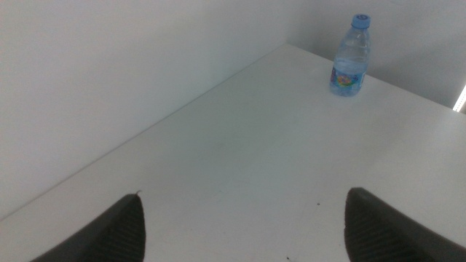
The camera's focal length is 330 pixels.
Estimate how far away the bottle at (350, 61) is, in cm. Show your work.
Physical size ≈ 16.4 cm
Edge pixels: (342, 95), (363, 14)
Apparent size = √((363 − 342)² + (95 − 14)²) = 84 px
Distance from the camera = focal length × physical size / apparent size = 330 × 16.4 / 84 = 64.4 cm
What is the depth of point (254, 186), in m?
0.570
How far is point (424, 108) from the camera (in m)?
0.687
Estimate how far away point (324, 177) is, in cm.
56.9
